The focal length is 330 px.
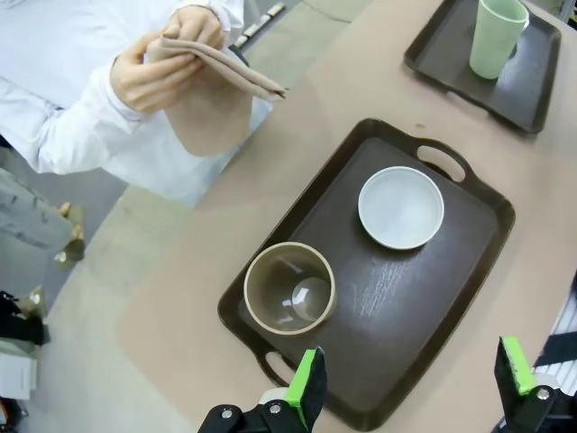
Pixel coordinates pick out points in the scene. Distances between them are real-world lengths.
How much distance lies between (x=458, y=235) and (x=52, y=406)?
82.33 inches

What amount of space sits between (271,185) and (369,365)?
30.3 centimetres

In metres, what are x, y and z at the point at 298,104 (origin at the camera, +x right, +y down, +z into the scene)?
(0.019, -0.204, 0.543)

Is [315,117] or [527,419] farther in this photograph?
[315,117]

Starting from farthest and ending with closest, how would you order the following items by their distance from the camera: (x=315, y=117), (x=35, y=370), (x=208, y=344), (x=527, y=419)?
(x=35, y=370), (x=315, y=117), (x=208, y=344), (x=527, y=419)

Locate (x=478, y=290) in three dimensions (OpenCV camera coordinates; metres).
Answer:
(0.267, 0.097, 0.398)

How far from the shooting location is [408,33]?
0.554 m

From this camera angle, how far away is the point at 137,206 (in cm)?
159.3

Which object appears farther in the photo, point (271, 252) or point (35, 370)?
point (35, 370)

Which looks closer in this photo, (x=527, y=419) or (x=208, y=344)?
(x=527, y=419)

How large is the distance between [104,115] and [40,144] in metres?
0.157

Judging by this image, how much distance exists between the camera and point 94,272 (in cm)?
152.1

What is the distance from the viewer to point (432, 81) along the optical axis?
512 millimetres

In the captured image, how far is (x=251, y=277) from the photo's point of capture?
317mm

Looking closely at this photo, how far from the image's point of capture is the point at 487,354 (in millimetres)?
378

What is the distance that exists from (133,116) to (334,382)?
43.1 centimetres

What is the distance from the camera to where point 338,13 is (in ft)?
6.082

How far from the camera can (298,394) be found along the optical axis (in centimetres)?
9.4

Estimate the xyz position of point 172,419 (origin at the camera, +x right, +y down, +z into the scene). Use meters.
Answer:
(-0.500, 0.853, 1.171)

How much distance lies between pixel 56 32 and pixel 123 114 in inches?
8.02

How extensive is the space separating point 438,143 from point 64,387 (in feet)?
6.524

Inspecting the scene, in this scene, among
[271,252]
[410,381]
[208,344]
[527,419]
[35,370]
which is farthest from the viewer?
[35,370]

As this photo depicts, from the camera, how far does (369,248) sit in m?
0.450
